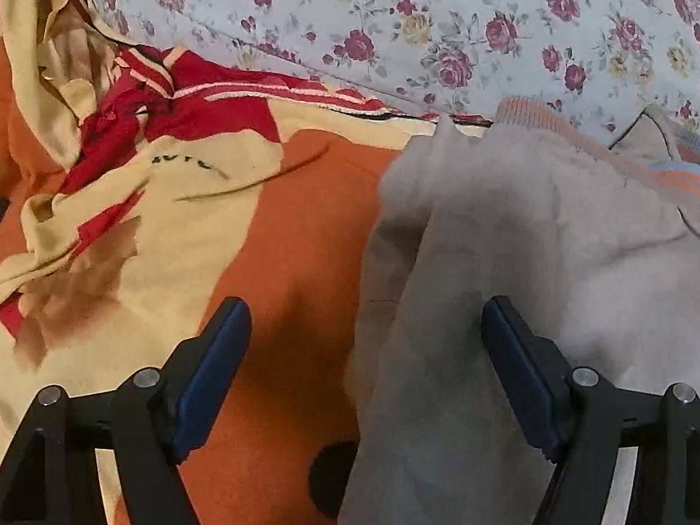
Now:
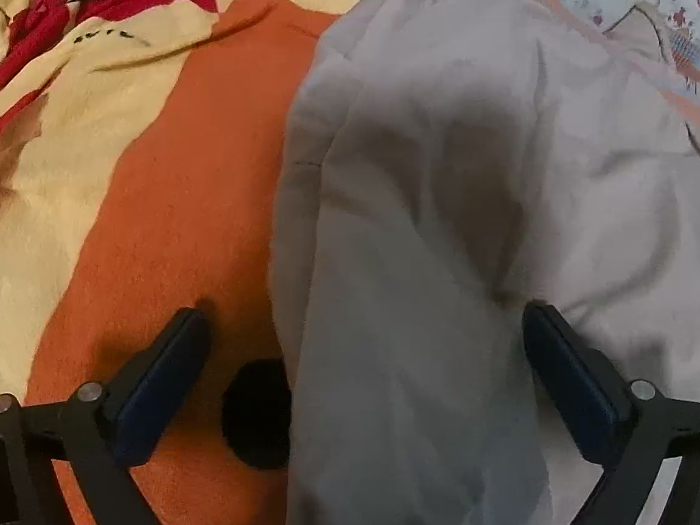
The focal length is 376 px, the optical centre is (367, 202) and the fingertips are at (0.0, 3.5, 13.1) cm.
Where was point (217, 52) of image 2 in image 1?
[287, 185]
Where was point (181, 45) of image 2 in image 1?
[255, 180]
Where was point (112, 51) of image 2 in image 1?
[193, 180]
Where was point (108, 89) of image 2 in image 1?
[193, 217]
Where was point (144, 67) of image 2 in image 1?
[224, 199]
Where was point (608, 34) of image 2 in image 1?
[618, 144]
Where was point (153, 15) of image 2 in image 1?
[223, 142]
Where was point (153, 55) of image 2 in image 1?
[232, 188]
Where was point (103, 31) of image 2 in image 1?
[181, 157]
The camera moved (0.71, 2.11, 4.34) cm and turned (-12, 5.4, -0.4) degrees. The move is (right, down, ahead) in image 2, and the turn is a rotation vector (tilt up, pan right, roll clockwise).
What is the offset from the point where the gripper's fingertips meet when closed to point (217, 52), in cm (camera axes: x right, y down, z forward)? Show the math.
Same point in image 1: (287, 185)
Lens distortion: too large to triangulate
Depth ≈ 17.1 cm
Right of the camera ≈ -7.7 cm
Down from the camera ≈ -7.7 cm
From the fingertips = (right, down, depth) - fingertips = (-7.7, -7.7, 17.1) - (0.0, 3.5, 13.1) = (-7.7, -11.2, 4.0) cm
Between the fingers? no
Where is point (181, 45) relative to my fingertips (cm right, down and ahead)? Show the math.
Same point in image 1: (255, 180)
Lens distortion: too large to triangulate
Depth ≈ 16.5 cm
Right of the camera ≈ -9.6 cm
Down from the camera ≈ -8.2 cm
From the fingertips = (right, down, depth) - fingertips = (-9.6, -8.2, 16.5) - (0.0, 3.5, 13.1) = (-9.6, -11.7, 3.4) cm
Between the fingers? no
